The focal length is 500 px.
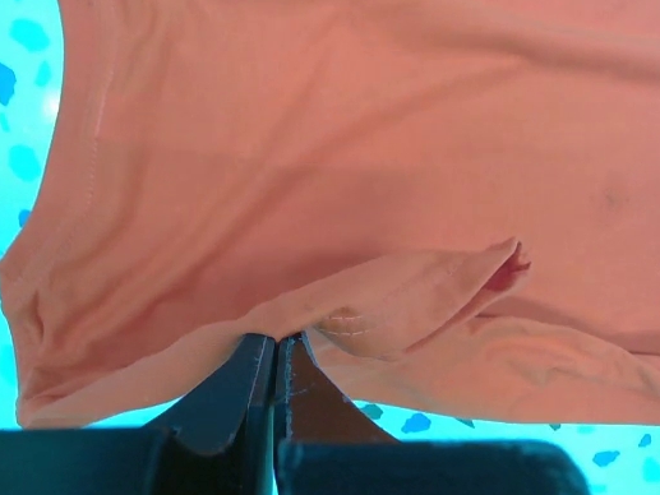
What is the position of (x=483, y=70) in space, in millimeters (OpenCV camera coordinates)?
(89, -103, 292)

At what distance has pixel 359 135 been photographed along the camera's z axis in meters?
0.283

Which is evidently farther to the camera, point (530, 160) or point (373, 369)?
point (530, 160)

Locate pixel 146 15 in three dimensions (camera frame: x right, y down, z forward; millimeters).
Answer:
(-97, -122, 257)

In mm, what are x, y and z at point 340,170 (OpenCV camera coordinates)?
(5, -44, 283)

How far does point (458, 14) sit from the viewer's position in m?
0.287

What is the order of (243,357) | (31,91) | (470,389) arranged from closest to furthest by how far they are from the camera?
(243,357), (31,91), (470,389)

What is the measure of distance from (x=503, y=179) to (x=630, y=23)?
12.3cm

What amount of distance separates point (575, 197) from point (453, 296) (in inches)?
6.09

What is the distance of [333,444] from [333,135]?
0.259 meters

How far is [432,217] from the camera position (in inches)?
11.62

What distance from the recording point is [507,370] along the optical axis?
0.298 meters

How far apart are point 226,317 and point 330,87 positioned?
0.142m

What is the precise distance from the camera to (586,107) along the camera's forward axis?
30.6 cm

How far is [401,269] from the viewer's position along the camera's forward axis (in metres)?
0.196

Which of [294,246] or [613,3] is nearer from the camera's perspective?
[294,246]

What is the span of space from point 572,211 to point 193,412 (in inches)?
11.48

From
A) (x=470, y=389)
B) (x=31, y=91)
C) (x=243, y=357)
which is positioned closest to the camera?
(x=243, y=357)

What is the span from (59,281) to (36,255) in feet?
0.059

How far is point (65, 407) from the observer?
24.3cm

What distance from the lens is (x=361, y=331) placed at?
0.189 metres

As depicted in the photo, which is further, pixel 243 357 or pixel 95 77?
pixel 95 77

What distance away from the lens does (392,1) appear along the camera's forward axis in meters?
0.279
